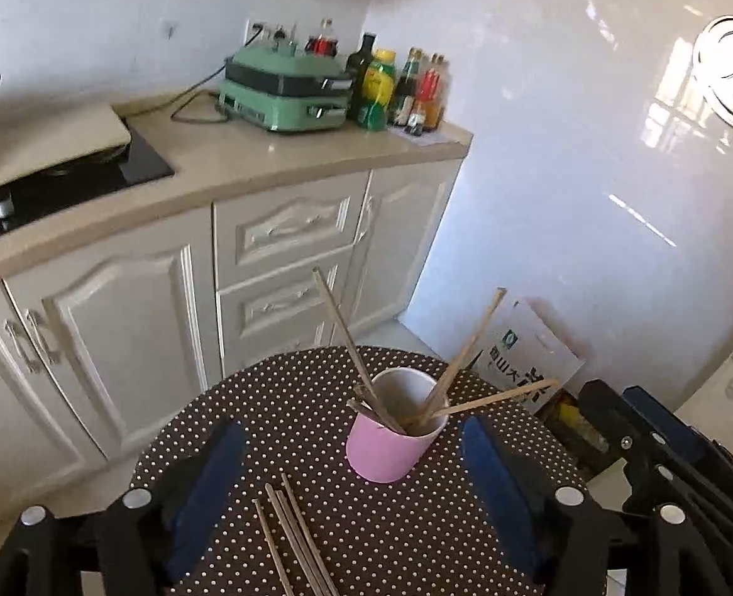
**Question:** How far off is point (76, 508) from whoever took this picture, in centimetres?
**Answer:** In this image, the depth of point (76, 508) is roughly 72.4 cm.

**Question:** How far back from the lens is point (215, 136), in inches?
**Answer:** The distance from the camera to point (215, 136) is 30.9 in.

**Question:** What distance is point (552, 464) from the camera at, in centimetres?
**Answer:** The camera is separated from point (552, 464) by 43.8 cm.

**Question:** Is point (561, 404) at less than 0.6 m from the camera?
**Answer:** No.

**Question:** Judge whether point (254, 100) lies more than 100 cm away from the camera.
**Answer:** No.

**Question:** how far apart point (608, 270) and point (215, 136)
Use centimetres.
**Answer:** The vector from point (608, 270) to point (215, 136) has a length of 105.4 cm.

